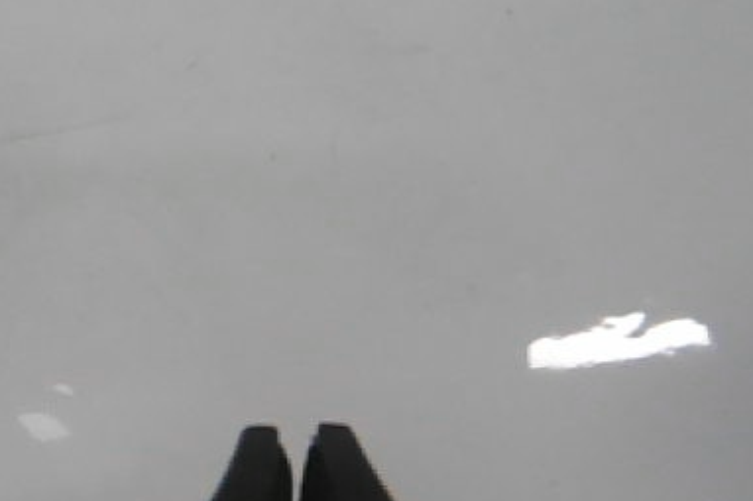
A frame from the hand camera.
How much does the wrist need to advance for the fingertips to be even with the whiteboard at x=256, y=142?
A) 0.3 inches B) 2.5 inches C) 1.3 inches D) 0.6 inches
B) 2.5 inches
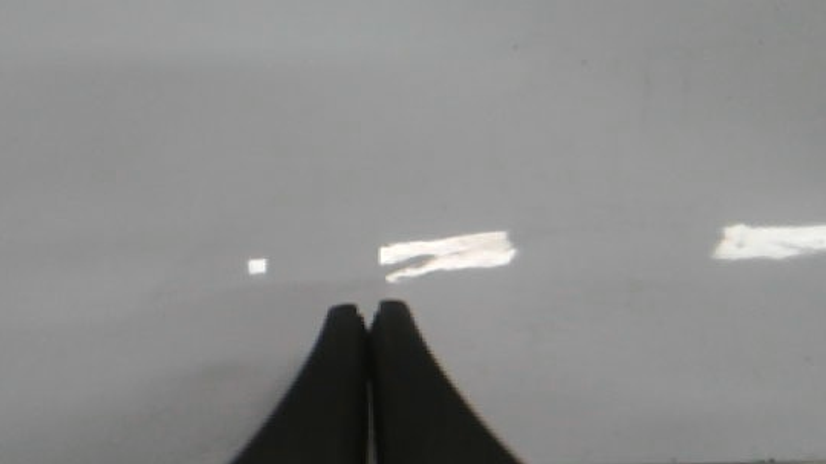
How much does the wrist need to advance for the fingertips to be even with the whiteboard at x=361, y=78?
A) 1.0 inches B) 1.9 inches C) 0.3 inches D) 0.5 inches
B) 1.9 inches
